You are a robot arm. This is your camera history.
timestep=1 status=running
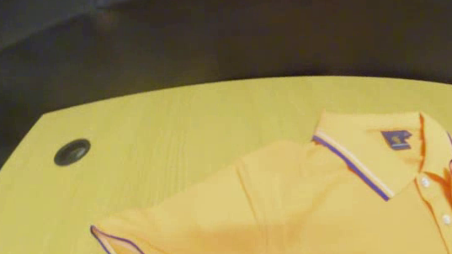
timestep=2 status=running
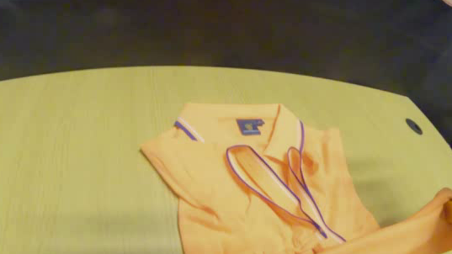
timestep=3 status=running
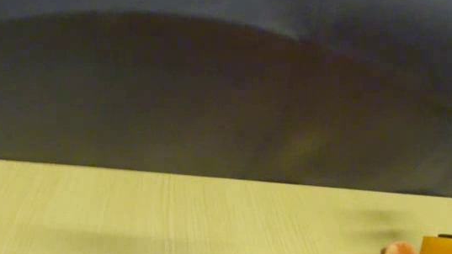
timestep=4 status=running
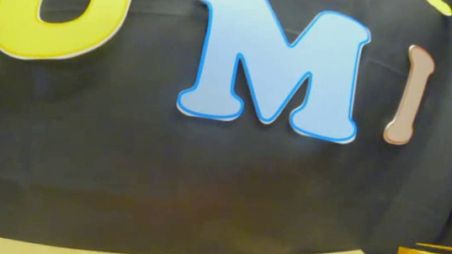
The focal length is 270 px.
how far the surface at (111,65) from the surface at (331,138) 51.2 centimetres
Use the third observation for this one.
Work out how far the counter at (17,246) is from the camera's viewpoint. 16.6 centimetres
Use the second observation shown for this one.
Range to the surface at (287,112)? 44.2 centimetres
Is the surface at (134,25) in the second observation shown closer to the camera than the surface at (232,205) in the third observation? no
